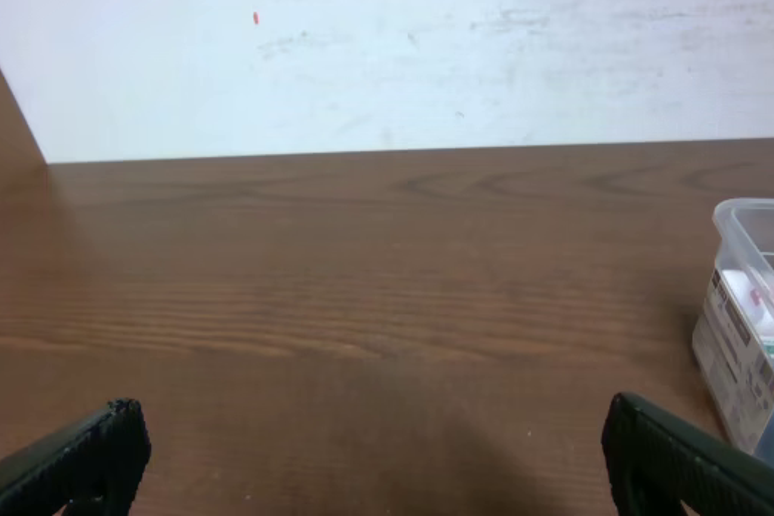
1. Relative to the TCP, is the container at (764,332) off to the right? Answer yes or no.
Yes
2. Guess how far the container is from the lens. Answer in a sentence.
The container sits about 22.2 cm away.
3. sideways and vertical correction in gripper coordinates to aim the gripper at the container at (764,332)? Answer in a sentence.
It's 18.8 cm to the right and 6.0 cm down in the gripper's frame.
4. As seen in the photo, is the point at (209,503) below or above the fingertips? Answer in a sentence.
In the photo, the point at (209,503) is below the fingertips.
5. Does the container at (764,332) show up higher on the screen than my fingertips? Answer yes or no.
Yes.
